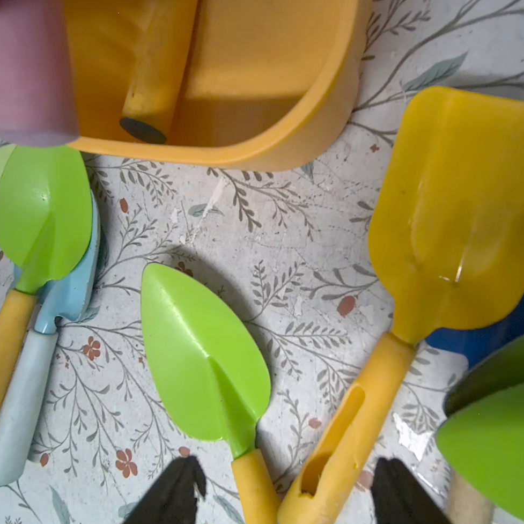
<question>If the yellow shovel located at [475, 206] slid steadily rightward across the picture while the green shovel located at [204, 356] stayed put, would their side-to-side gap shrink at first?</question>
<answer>No</answer>
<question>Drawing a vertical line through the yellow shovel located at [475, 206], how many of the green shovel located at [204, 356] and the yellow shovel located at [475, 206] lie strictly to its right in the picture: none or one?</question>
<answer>None</answer>
